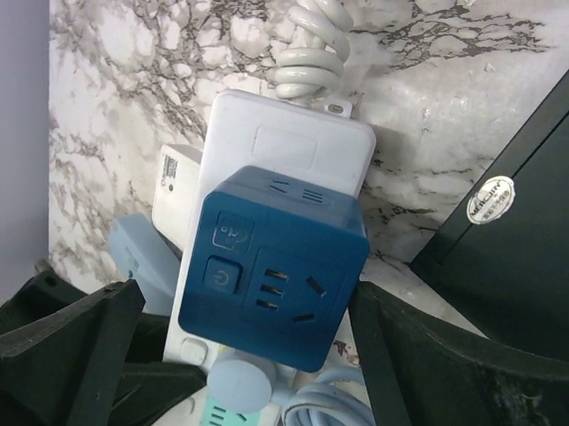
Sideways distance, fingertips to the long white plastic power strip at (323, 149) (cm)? About 3.7 centimeters to the right, I think.
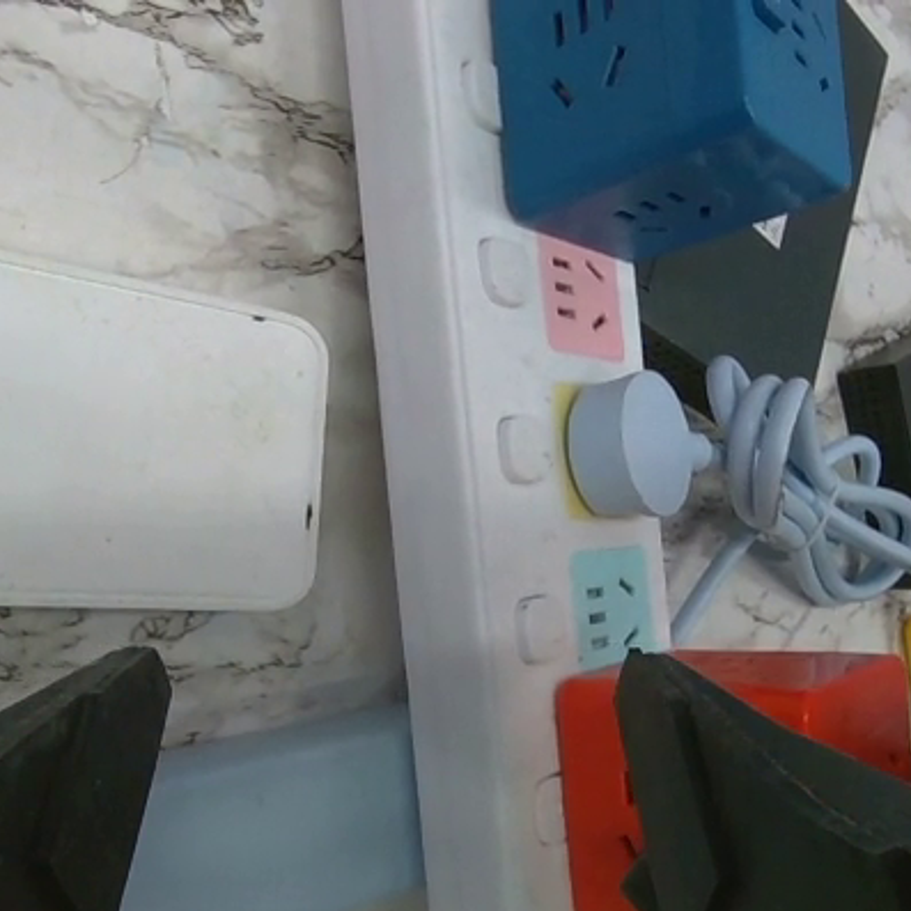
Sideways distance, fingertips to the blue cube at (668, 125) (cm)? About 5.5 centimeters to the right, I think.
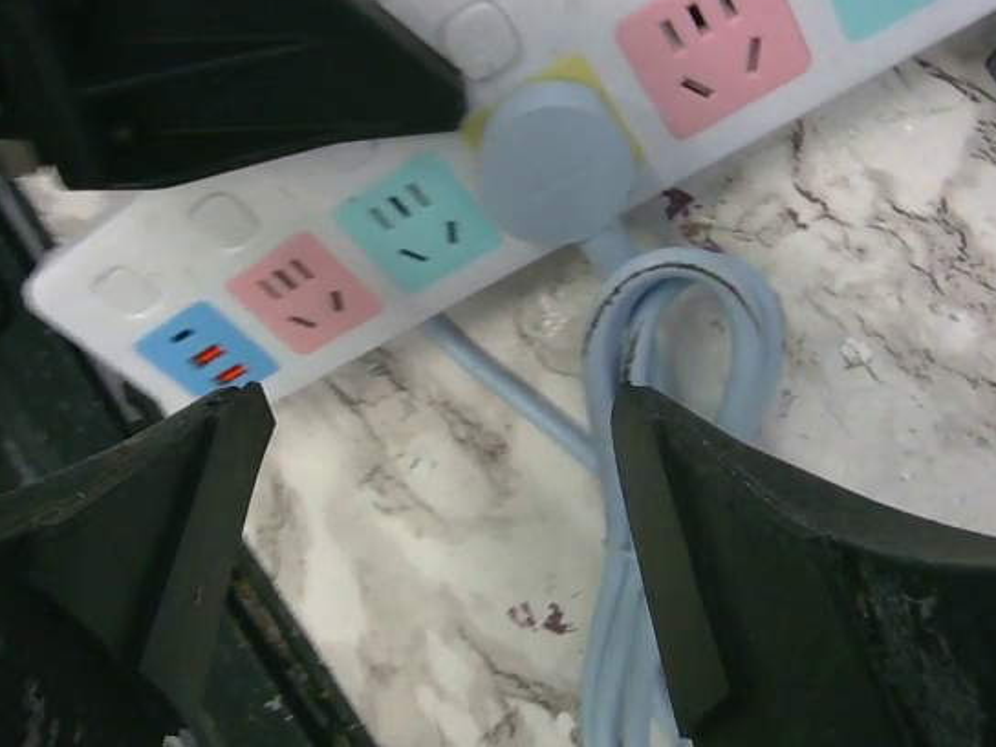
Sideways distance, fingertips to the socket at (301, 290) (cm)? About 3.9 centimeters to the left, I think.
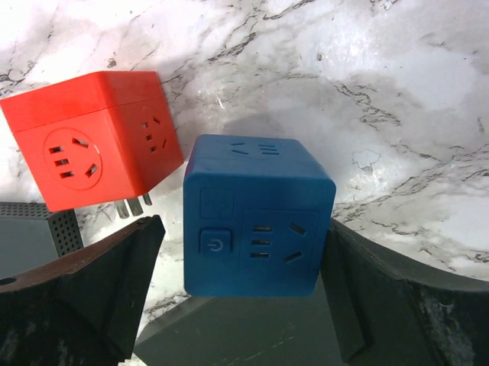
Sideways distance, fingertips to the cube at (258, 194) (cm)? About 1.0 centimeters to the right, I think.
